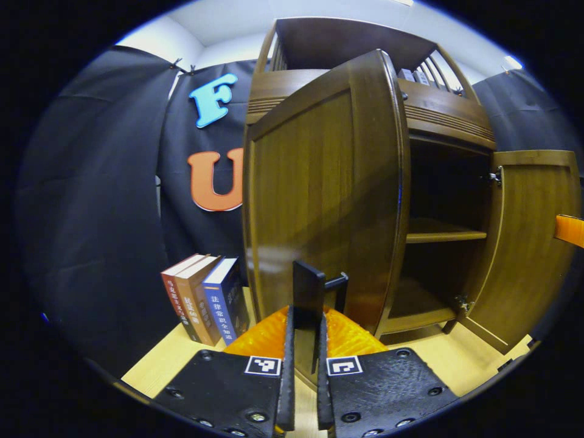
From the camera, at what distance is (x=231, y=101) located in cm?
70.3

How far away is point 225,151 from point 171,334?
777 mm

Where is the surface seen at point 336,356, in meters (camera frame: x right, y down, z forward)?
(0.020, 0.079, 0.073)

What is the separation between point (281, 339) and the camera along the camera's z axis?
0.094m

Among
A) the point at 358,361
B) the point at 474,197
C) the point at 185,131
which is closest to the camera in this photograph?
the point at 358,361

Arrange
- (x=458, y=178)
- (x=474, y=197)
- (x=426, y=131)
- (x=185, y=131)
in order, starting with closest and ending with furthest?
(x=426, y=131), (x=474, y=197), (x=458, y=178), (x=185, y=131)

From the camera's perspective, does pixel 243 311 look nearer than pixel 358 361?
No

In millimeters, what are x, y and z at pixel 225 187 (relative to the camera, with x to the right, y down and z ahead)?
(-270, -145, 744)

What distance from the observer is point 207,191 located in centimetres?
74.4

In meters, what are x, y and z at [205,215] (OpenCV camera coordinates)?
(-0.363, -0.016, 0.763)

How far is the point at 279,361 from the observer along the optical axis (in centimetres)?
7.0

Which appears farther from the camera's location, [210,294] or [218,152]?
[218,152]

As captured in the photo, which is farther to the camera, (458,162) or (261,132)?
(458,162)

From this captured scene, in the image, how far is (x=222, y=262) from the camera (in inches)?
18.20

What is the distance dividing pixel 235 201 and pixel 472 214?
31.33 inches

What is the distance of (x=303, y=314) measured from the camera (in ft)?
0.406

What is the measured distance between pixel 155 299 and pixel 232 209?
58.8cm

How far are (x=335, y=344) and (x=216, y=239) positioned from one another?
2.554 feet

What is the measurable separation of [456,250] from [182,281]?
707 millimetres

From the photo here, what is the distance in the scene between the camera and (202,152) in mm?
725

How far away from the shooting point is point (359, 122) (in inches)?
4.72

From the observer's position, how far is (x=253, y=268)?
344mm

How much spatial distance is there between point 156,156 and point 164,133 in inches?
5.64
